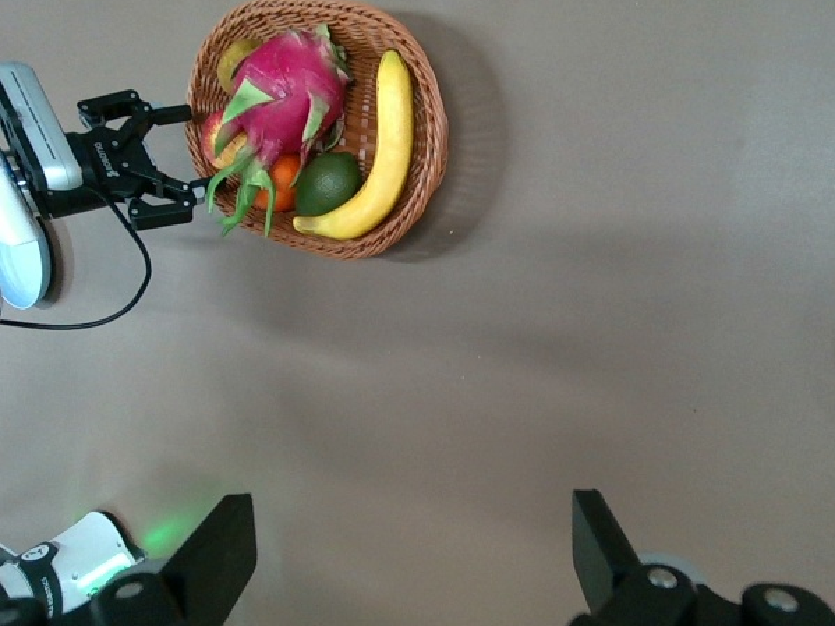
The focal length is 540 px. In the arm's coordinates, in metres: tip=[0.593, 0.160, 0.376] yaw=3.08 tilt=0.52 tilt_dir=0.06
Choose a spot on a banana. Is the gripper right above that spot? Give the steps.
Banana: pixel (349, 222)
Spot straight below the gripper: (636, 304)
Gap right in the image ≈ -0.262 m
Gap up in the image ≈ 0.075 m
Image right, in the arm's axes = (cos(yaw), sin(yaw)) = (cos(3.08), sin(3.08)) = (-0.998, 0.062)
Image up, in the arm's axes = (-sin(yaw), cos(yaw)) = (-0.062, -0.998)
Move = gap right · image right + gap up · image up = -0.262 · (-0.998, 0.062) + 0.075 · (-0.062, -0.998) = (0.257, -0.091) m
Target = tip + move = (0.593, 0.160) + (0.257, -0.091) = (0.850, 0.069) m
Distance to move = √(0.257² + (-0.091)²) = 0.273 m
Lined up (within 0.02 m)? 0.273 ≥ 0.02, so no
